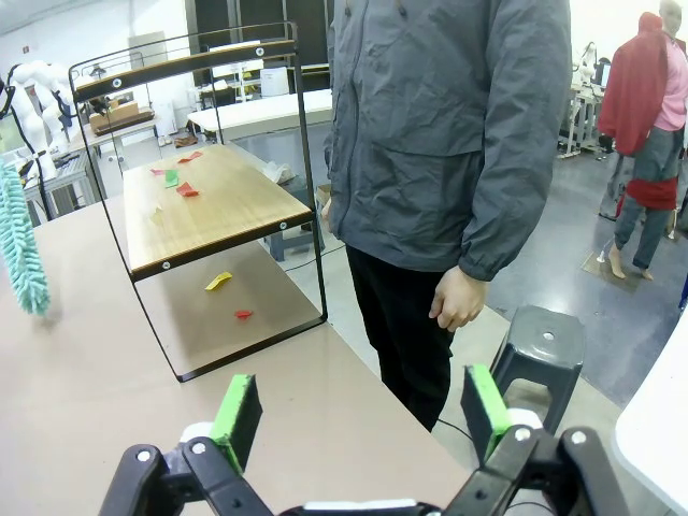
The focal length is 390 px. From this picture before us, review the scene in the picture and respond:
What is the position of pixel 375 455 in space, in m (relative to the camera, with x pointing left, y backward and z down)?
(-0.030, -0.345, 0.180)

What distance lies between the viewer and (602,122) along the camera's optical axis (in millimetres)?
1625

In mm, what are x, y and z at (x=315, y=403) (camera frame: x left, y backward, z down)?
(31, -401, 146)

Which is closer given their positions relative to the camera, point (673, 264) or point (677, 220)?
point (673, 264)

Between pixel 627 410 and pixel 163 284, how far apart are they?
2.281 feet

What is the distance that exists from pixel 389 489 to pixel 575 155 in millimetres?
4673

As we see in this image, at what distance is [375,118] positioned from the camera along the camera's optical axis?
1.841ft

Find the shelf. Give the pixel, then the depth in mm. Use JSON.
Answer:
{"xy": [215, 204], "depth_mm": 453}

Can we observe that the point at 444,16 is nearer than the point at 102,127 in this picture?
Yes

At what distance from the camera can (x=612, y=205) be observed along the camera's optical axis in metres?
2.511

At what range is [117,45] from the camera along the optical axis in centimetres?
447.0

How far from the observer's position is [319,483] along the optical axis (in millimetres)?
321

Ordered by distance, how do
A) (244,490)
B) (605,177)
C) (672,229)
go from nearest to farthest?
(244,490)
(672,229)
(605,177)

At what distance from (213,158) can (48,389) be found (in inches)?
18.04

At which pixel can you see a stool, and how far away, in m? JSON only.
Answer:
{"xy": [548, 344], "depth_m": 1.023}

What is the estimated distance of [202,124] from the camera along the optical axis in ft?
5.715

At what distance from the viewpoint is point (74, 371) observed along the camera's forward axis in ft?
1.426

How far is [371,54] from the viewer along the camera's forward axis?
523 millimetres

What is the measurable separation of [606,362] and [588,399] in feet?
0.817
